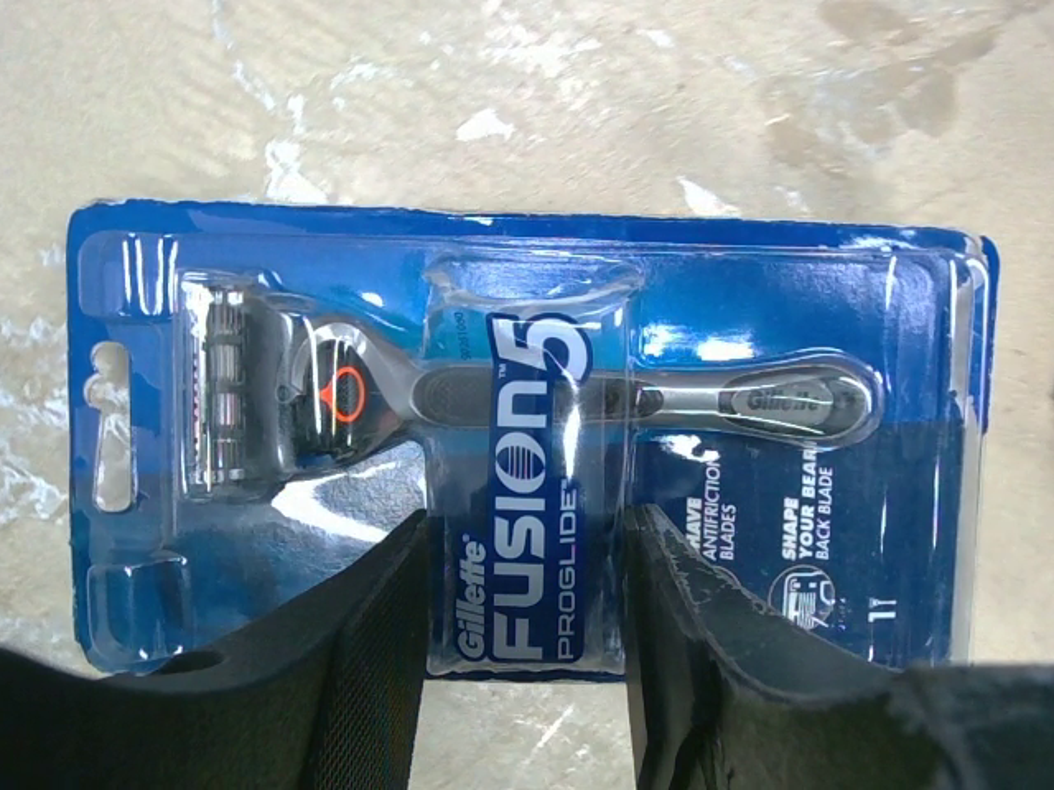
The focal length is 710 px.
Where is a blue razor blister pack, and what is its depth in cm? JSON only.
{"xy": [349, 366], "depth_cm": 14.1}
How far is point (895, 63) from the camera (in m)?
0.192
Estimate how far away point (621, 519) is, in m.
0.135
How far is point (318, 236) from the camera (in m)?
0.144
